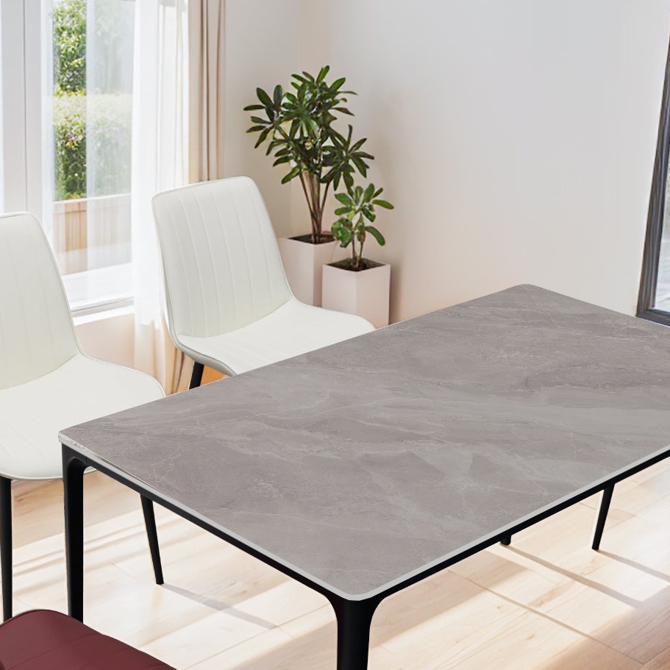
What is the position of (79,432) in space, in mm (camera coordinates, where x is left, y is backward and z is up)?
(446, -1951, -171)

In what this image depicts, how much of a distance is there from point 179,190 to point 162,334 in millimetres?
940

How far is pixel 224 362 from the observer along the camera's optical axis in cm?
310

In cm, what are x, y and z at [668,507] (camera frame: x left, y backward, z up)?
(-103, -338, -53)

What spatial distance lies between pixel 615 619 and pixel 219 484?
140 centimetres

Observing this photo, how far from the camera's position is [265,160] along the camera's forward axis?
486 cm

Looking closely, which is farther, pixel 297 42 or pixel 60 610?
pixel 297 42

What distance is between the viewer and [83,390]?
9.68ft

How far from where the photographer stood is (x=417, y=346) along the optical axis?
251 cm

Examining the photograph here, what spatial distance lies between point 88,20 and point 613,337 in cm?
227

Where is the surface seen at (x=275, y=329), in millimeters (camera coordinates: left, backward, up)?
(181, -3402, 18)

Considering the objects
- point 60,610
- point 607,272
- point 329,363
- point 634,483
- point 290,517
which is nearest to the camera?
point 290,517

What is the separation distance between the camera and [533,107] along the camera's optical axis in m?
4.40

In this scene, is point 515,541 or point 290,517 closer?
point 290,517

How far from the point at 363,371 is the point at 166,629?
34.3 inches

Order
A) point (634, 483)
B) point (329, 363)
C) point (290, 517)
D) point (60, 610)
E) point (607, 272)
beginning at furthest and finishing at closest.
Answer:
point (607, 272)
point (634, 483)
point (60, 610)
point (329, 363)
point (290, 517)

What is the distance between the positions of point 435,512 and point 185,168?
2.76 m

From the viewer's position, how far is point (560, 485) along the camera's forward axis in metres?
1.79

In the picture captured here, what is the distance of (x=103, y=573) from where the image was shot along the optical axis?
2982 mm

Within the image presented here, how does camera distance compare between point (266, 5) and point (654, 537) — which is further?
point (266, 5)

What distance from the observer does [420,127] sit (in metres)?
4.74

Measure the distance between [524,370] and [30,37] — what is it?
2191 mm

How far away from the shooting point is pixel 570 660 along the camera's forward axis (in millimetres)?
2572
